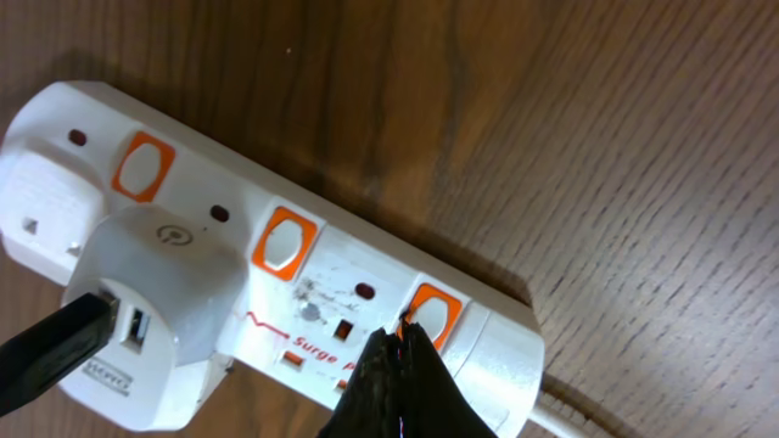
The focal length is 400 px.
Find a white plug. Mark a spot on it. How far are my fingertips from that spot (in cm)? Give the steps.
Where the fingertips would meet: pixel (385, 362), depth ~ 9.5 cm
White plug: pixel (152, 262), depth ~ 10.3 cm
Ahead = object depth - fingertip depth = 10.3 - 9.5 = 0.8 cm
Right of the fingertips ~ -6.1 cm
Down from the fingertips ~ -2.3 cm
Distance = sqrt(ahead**2 + right**2 + down**2) = sqrt(0.8**2 + (-6.1)**2 + (-2.3)**2) = 6.6 cm
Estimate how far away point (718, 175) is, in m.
0.124
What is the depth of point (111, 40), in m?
0.145
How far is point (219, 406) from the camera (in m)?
0.197
